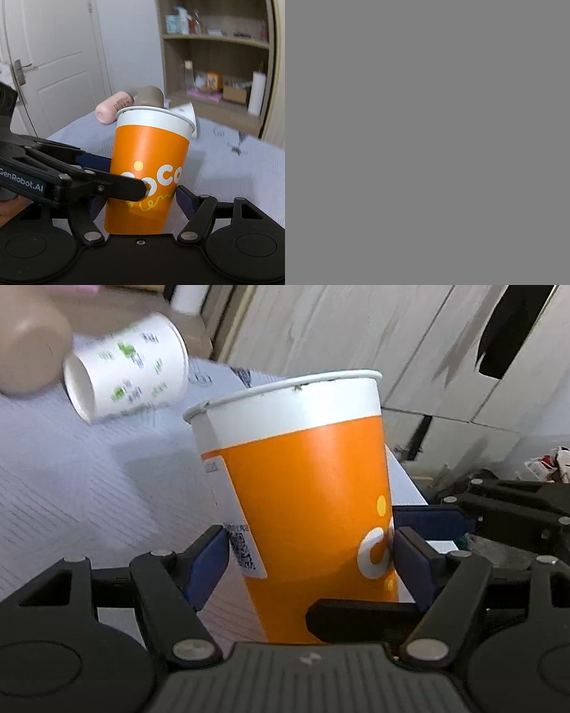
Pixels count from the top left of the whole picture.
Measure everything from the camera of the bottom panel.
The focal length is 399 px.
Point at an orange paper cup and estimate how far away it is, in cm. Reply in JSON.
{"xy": [308, 506], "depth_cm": 13.3}
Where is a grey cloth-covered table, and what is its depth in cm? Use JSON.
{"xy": [10, 485], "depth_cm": 18.9}
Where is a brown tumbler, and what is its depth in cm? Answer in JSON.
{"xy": [15, 331], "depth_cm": 20.4}
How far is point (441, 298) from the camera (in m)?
0.737
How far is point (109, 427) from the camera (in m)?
0.270
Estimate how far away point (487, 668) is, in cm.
5.2
